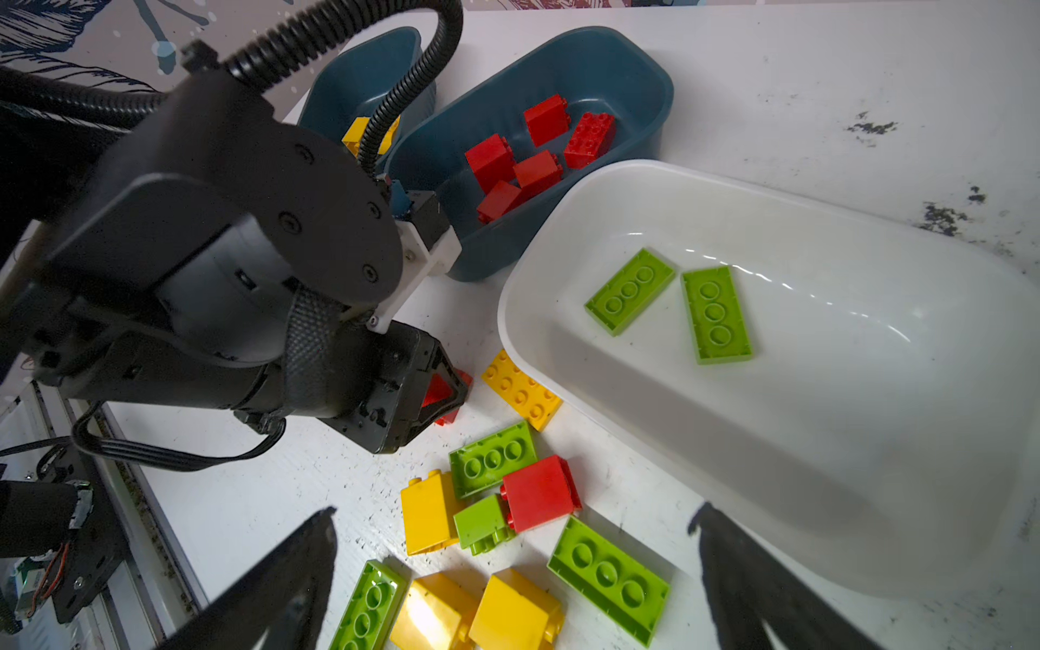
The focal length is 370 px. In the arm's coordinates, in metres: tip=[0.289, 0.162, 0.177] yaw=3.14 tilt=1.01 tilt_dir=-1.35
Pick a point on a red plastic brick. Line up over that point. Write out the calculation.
Red plastic brick: pixel (539, 493)
Going straight down, the gripper lands at: (600, 529)
Offset right in the image ≈ -0.031 m
Offset up in the image ≈ 0.019 m
Image right, in the arm's axes = (cos(yaw), sin(yaw)) = (cos(3.14), sin(3.14)) = (-1.000, 0.002)
Image up, in the arm's axes = (-sin(yaw), cos(yaw)) = (-0.002, -1.000)
Move = offset right × image right + offset up × image up = -0.031 × (-1.000, 0.002) + 0.019 × (-0.002, -1.000) = (0.031, -0.019) m
Goal = tip + move = (0.289, 0.162) + (0.031, -0.019) = (0.320, 0.143) m
Length of the move = √(0.031² + (-0.019)²) = 0.036 m
Already lined up (within 0.02 m)? 0.036 ≥ 0.02, so no
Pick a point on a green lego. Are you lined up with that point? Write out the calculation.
Green lego: pixel (590, 563)
Going straight down, the gripper lands at: (600, 529)
Offset right in the image ≈ -0.007 m
Offset up in the image ≈ -0.016 m
Image right, in the arm's axes = (cos(yaw), sin(yaw)) = (cos(3.14), sin(3.14)) = (-1.000, 0.002)
Image up, in the arm's axes = (-sin(yaw), cos(yaw)) = (-0.002, -1.000)
Move = offset right × image right + offset up × image up = -0.007 × (-1.000, 0.002) + (-0.016) × (-0.002, -1.000) = (0.007, 0.016) m
Goal = tip + move = (0.289, 0.162) + (0.007, 0.016) = (0.296, 0.178) m
Length of the move = √(0.007² + 0.016²) = 0.017 m
Lined up (within 0.02 m)? 0.017 < 0.02, so yes
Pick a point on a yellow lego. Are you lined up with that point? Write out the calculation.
Yellow lego: pixel (518, 389)
Going straight down, the gripper lands at: (600, 529)
Offset right in the image ≈ -0.051 m
Offset up in the image ≈ 0.089 m
Image right, in the arm's axes = (cos(yaw), sin(yaw)) = (cos(3.14), sin(3.14)) = (-1.000, 0.002)
Image up, in the arm's axes = (-sin(yaw), cos(yaw)) = (-0.002, -1.000)
Move = offset right × image right + offset up × image up = -0.051 × (-1.000, 0.002) + 0.089 × (-0.002, -1.000) = (0.051, -0.089) m
Goal = tip + move = (0.289, 0.162) + (0.051, -0.089) = (0.340, 0.073) m
Length of the move = √(0.051² + (-0.089)²) = 0.103 m
Lined up (within 0.02 m)? 0.103 ≥ 0.02, so no
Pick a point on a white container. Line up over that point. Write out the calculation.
White container: pixel (861, 441)
Going straight down, the gripper lands at: (600, 529)
Offset right in the image ≈ 0.150 m
Offset up in the image ≈ 0.040 m
Image right, in the arm's axes = (cos(yaw), sin(yaw)) = (cos(3.14), sin(3.14)) = (-1.000, 0.002)
Image up, in the arm's axes = (-sin(yaw), cos(yaw)) = (-0.002, -1.000)
Move = offset right × image right + offset up × image up = 0.150 × (-1.000, 0.002) + 0.040 × (-0.002, -1.000) = (-0.150, -0.040) m
Goal = tip + move = (0.289, 0.162) + (-0.150, -0.040) = (0.139, 0.122) m
Length of the move = √((-0.150)² + (-0.040)²) = 0.155 m
Already lined up (within 0.02 m)? 0.155 ≥ 0.02, so no
